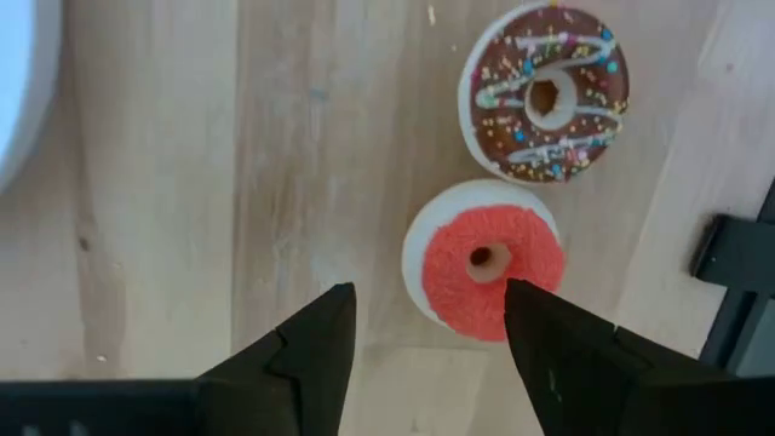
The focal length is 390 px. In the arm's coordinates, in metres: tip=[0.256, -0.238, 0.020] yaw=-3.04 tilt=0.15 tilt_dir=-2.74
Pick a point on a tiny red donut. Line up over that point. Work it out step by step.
Tiny red donut: at (484, 257)
Going straight down, the gripper lands at: (419, 274)
Error right in the image ≈ 0.022 m
Error up in the image ≈ 0.003 m
Image right, in the arm's axes = (cos(yaw), sin(yaw)) = (cos(-3.04), sin(-3.04)) = (-0.995, -0.101)
Image up, in the arm's axes = (-sin(yaw), cos(yaw)) = (0.101, -0.995)
Move = error right × image right + error up × image up = 0.022 × (-0.995, -0.101) + 0.003 × (0.101, -0.995) = (-0.022, -0.005) m
Target = tip + move = (0.256, -0.238) + (-0.022, -0.005) = (0.234, -0.243) m
Distance to move = √((-0.022)² + (-0.005)²) = 0.023 m
Lined up before moving (within 0.02 m)? 0.023 ≥ 0.02, so no
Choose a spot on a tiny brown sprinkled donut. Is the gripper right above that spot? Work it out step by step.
Tiny brown sprinkled donut: at (551, 95)
Going straight down, the gripper lands at: (419, 274)
Error right in the image ≈ 0.041 m
Error up in the image ≈ 0.052 m
Image right, in the arm's axes = (cos(yaw), sin(yaw)) = (cos(-3.04), sin(-3.04)) = (-0.995, -0.101)
Image up, in the arm's axes = (-sin(yaw), cos(yaw)) = (0.101, -0.995)
Move = error right × image right + error up × image up = 0.041 × (-0.995, -0.101) + 0.052 × (0.101, -0.995) = (-0.036, -0.056) m
Target = tip + move = (0.256, -0.238) + (-0.036, -0.056) = (0.220, -0.294) m
Distance to move = √((-0.036)² + (-0.056)²) = 0.067 m
Lined up (within 0.02 m)? 0.067 ≥ 0.02, so no
